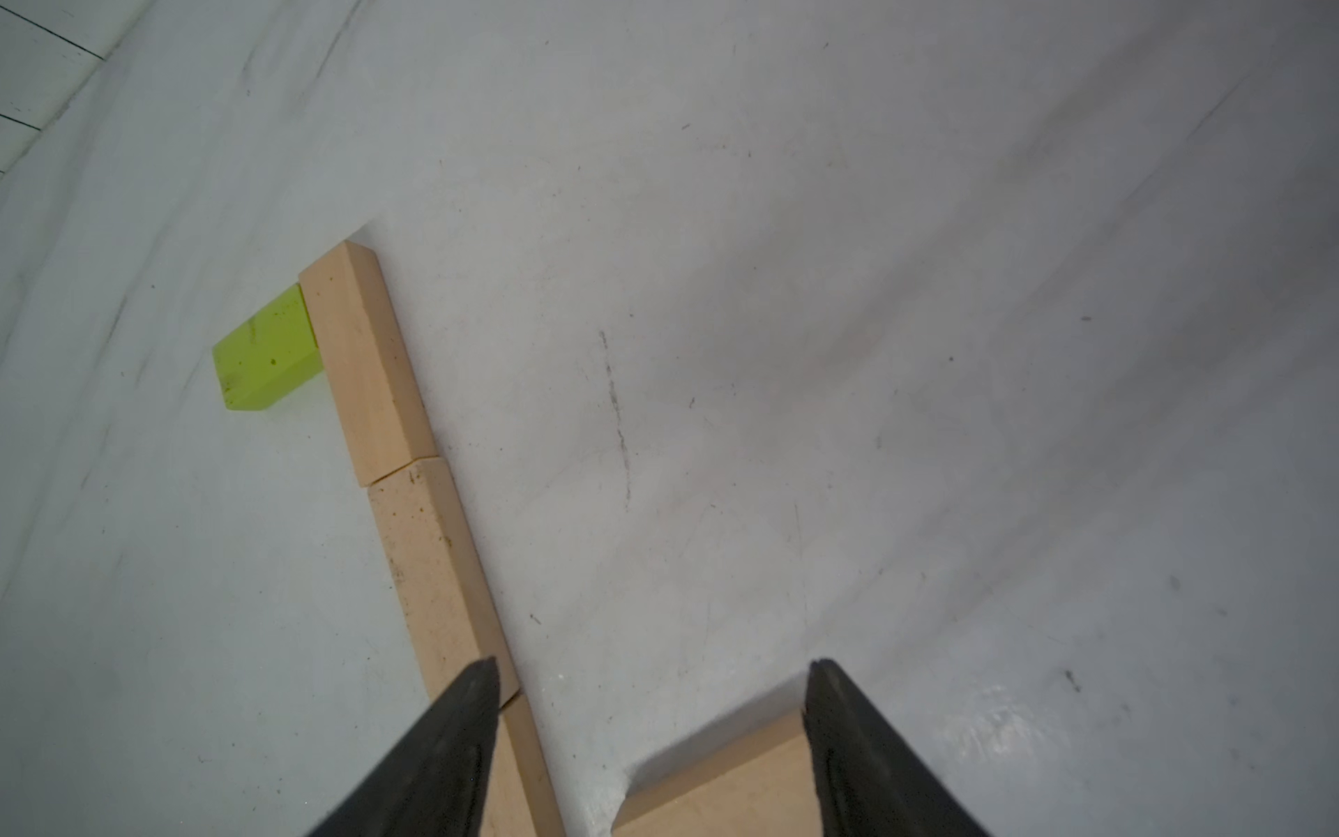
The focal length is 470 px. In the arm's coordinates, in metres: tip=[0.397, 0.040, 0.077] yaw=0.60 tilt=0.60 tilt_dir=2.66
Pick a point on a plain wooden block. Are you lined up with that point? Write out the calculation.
Plain wooden block: pixel (453, 623)
Going straight down, the gripper lands at: (711, 594)
Error right in the image ≈ -0.091 m
Error up in the image ≈ -0.014 m
Image right, in the arm's axes = (cos(yaw), sin(yaw)) = (cos(0.60), sin(0.60)) = (0.825, 0.565)
Image up, in the arm's axes = (-sin(yaw), cos(yaw)) = (-0.565, 0.825)
Move = error right * image right + error up * image up = -0.091 * (0.825, 0.565) + (-0.014) * (-0.565, 0.825) = (-0.067, -0.063) m
New position = tip + move = (0.397, 0.040) + (-0.067, -0.063) = (0.330, -0.023) m
Distance to move = sqrt((-0.067)^2 + (-0.063)^2) = 0.092 m
Lined up (within 0.02 m)? 0.092 >= 0.02, so no
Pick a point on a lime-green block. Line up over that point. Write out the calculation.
Lime-green block: pixel (267, 356)
Going straight down, the gripper lands at: (711, 594)
Error right in the image ≈ -0.188 m
Error up in the image ≈ 0.080 m
Image right, in the arm's axes = (cos(yaw), sin(yaw)) = (cos(0.60), sin(0.60)) = (0.825, 0.565)
Image up, in the arm's axes = (-sin(yaw), cos(yaw)) = (-0.565, 0.825)
Move = error right * image right + error up * image up = -0.188 * (0.825, 0.565) + 0.080 * (-0.565, 0.825) = (-0.200, -0.040) m
New position = tip + move = (0.397, 0.040) + (-0.200, -0.040) = (0.197, 0.000) m
Distance to move = sqrt((-0.200)^2 + (-0.040)^2) = 0.204 m
Lined up to begin with (within 0.02 m)? 0.204 >= 0.02, so no
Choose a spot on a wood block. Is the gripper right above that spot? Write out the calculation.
Wood block: pixel (383, 420)
Going straight down, the gripper lands at: (711, 594)
Error right in the image ≈ -0.122 m
Error up in the image ≈ 0.053 m
Image right, in the arm's axes = (cos(yaw), sin(yaw)) = (cos(0.60), sin(0.60)) = (0.825, 0.565)
Image up, in the arm's axes = (-sin(yaw), cos(yaw)) = (-0.565, 0.825)
Move = error right * image right + error up * image up = -0.122 * (0.825, 0.565) + 0.053 * (-0.565, 0.825) = (-0.131, -0.025) m
New position = tip + move = (0.397, 0.040) + (-0.131, -0.025) = (0.266, 0.015) m
Distance to move = sqrt((-0.131)^2 + (-0.025)^2) = 0.133 m
Lined up (within 0.02 m)? 0.133 >= 0.02, so no
